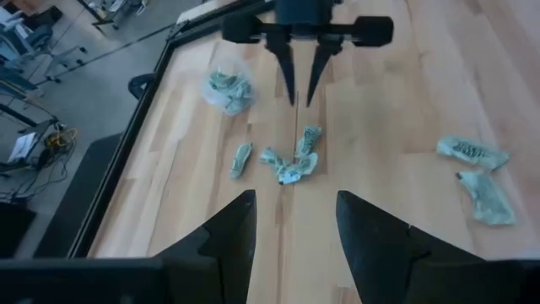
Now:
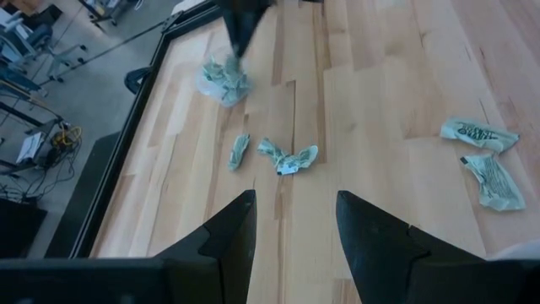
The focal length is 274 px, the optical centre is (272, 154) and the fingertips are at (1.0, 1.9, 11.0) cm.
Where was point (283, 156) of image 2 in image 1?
[284, 165]
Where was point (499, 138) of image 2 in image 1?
[491, 156]
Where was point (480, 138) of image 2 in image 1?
[474, 156]
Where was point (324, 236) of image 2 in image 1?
[324, 243]
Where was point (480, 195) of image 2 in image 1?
[473, 209]
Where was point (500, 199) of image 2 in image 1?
[492, 214]
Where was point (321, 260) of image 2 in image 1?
[321, 266]
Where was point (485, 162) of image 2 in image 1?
[478, 178]
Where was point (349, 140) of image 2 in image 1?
[349, 152]
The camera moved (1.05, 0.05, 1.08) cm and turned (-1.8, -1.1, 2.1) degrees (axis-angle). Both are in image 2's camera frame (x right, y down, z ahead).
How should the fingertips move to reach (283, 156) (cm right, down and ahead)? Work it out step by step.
Match in image 1: (284, 165)
Lens distortion: small
Without the rotation = (284, 165) rotated by (1.8, 1.1, -2.1) degrees = (290, 156)
Disparity in x = 290 − 283 = 7 px, too small to triangulate
Depth by eye ≈ 34.8 cm
Right of the camera = (x − centre x) × depth / focal length = (283 − 272) × 34.8 / 274 = 1.4 cm
Down from the camera = (y − centre y) × depth / focal length = (156 − 154) × 34.8 / 274 = 0.3 cm
From the fingertips = (right, down, depth) − fingertips = (1.4, 0.3, 34.8) − (1.0, 1.9, 11.0) = (0.4, -1.6, 23.8) cm
Would closing now pinch that exact spot? no
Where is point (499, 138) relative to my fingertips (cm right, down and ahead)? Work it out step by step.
Match in image 1: (491, 156)
Lens distortion: small
Without the rotation = (491, 156) rotated by (1.8, 1.1, -2.1) degrees = (500, 139)
Disparity in x = 500 − 499 = 1 px, too small to triangulate
Depth by eye ≈ 25.1 cm
Right of the camera ≈ 21.0 cm
Down from the camera ≈ -1.5 cm
From the fingertips = (right, down, depth) − fingertips = (21.0, -1.5, 25.1) − (1.0, 1.9, 11.0) = (20.0, -3.4, 14.1) cm
Would closing now pinch that exact spot? no
